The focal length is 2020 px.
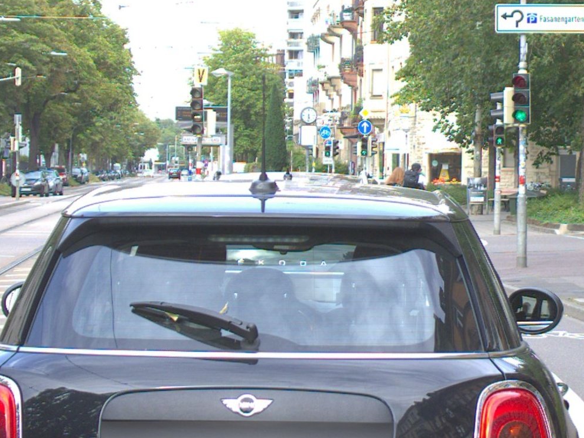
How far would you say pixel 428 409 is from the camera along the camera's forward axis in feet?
15.3

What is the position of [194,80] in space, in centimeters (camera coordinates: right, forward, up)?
(-221, 4604, 313)

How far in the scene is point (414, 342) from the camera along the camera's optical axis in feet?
15.8

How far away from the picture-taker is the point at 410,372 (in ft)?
15.4

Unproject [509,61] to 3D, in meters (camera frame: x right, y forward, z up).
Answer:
(5.86, 54.37, 4.22)

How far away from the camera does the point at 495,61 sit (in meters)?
52.3

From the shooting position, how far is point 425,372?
470cm

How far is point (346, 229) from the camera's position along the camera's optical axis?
490 cm

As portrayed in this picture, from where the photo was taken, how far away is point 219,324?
5.39 meters

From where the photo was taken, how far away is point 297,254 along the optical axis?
506 cm

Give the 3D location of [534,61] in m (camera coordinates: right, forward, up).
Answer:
(6.32, 52.57, 4.09)

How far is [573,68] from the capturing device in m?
53.5
